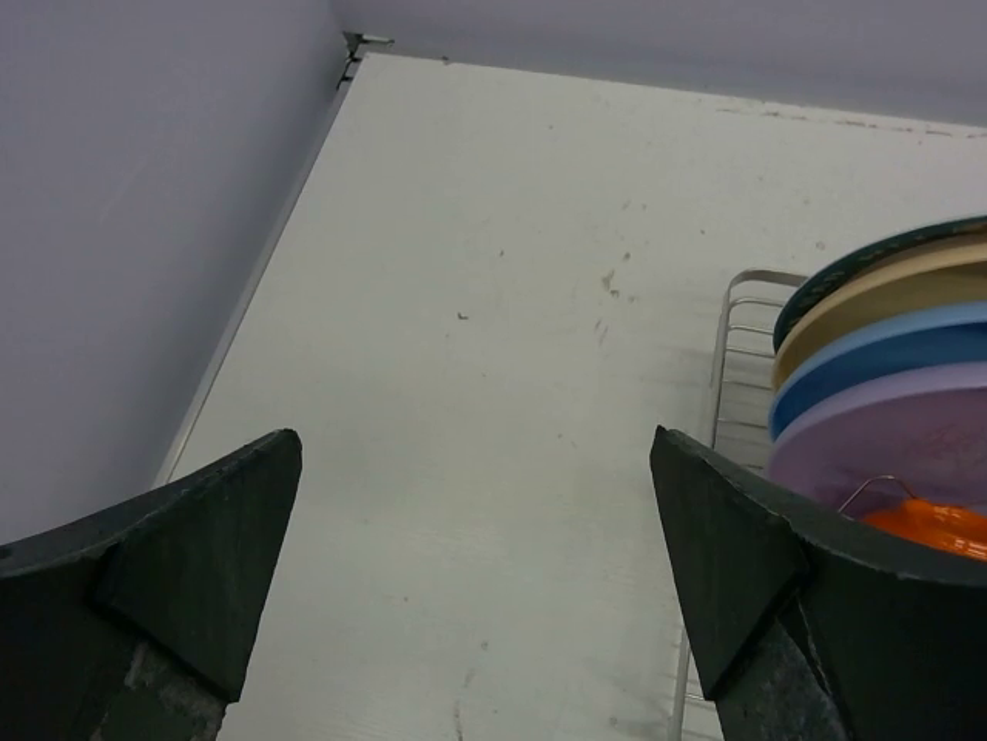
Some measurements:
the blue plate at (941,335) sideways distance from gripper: Right by 0.208 m.
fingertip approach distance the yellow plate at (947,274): 0.137 m.
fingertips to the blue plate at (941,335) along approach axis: 0.111 m.
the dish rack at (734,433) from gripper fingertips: 0.345 m.
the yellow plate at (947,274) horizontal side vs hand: Right.
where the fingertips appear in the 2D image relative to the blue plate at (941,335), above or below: Below.
